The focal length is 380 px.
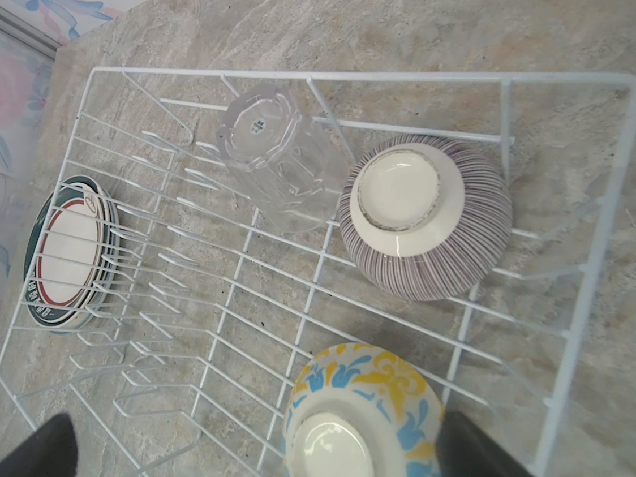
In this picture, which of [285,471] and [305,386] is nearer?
[305,386]

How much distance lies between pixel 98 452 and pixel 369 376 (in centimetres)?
37.9

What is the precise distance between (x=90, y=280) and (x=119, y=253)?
0.049m

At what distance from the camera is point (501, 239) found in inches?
9.94

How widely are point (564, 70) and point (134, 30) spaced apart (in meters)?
0.573

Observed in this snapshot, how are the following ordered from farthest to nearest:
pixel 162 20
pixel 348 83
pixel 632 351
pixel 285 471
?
pixel 162 20 → pixel 348 83 → pixel 285 471 → pixel 632 351

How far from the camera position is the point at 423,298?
0.264 metres

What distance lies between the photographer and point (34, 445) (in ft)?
0.245

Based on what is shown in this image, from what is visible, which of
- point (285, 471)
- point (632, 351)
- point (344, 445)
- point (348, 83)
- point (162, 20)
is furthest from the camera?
point (162, 20)

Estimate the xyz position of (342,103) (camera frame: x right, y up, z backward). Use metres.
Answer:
(0.020, 0.122, -0.366)

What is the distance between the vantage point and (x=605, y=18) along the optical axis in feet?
0.940

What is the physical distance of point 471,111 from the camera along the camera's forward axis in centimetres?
31.4

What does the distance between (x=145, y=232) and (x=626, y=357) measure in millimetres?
453

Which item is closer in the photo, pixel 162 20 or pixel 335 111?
pixel 335 111

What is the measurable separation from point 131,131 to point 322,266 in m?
0.362

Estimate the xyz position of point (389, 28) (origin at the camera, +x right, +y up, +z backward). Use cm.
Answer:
(6.3, 18.2, -35.7)

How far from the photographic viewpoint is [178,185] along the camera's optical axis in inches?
17.74

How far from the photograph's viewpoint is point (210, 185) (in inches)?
15.69

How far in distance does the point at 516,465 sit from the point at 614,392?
22.0 cm

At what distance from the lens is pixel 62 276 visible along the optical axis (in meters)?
0.486

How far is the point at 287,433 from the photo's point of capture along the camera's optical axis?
0.843 ft

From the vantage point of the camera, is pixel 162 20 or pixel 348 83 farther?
pixel 162 20

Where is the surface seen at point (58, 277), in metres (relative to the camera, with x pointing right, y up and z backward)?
(-0.367, -0.052, -0.489)
